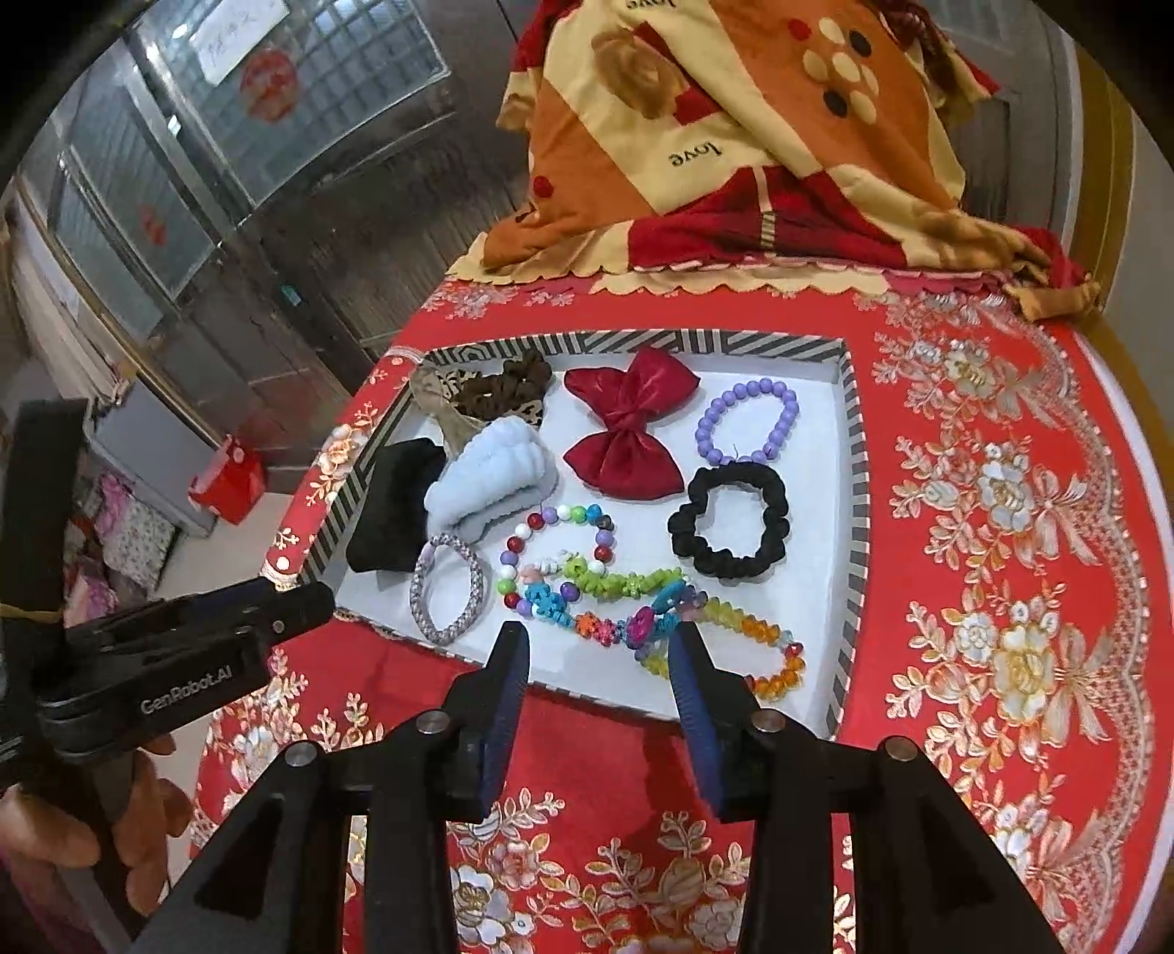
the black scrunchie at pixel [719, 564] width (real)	6.2 cm
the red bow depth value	25.8 cm
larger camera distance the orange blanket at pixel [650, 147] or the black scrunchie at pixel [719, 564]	The orange blanket
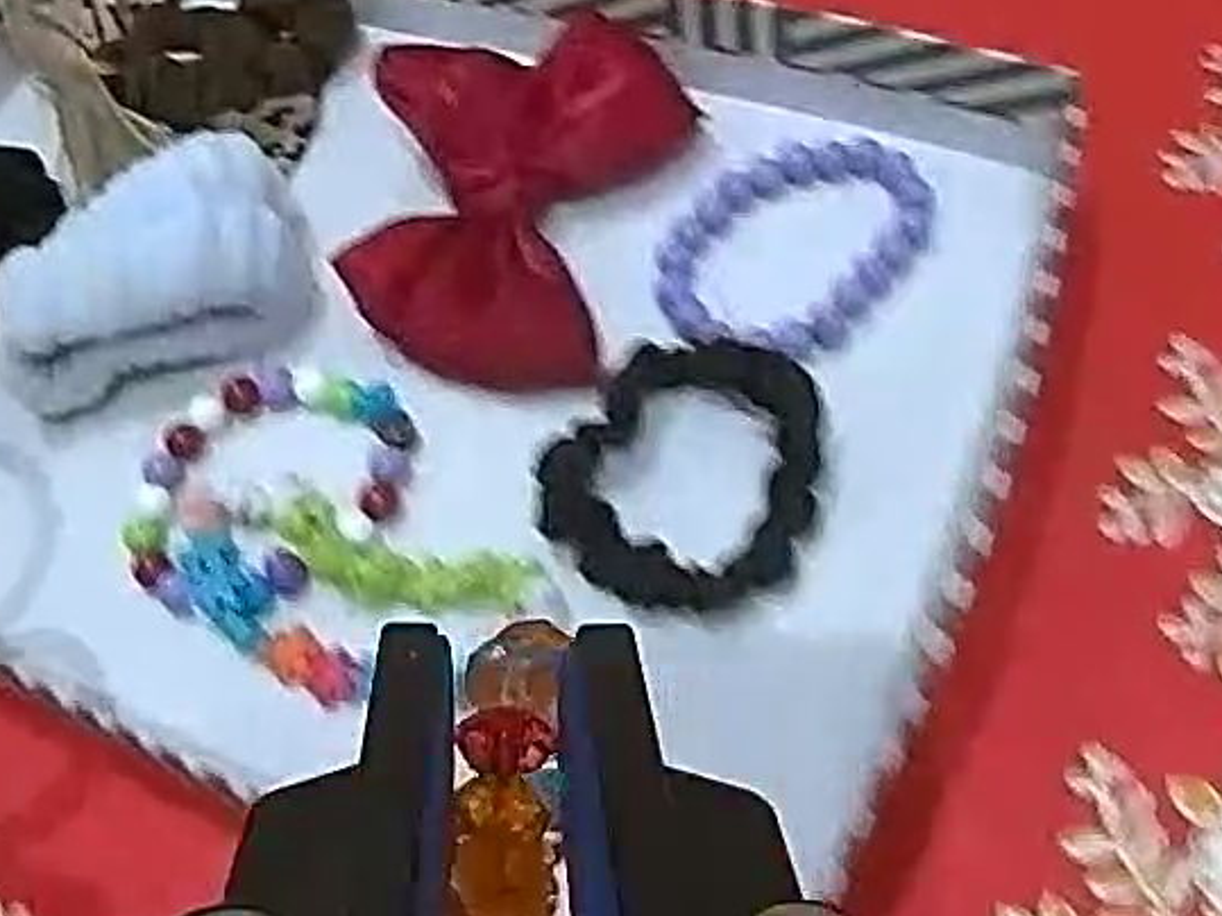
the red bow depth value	33.7 cm
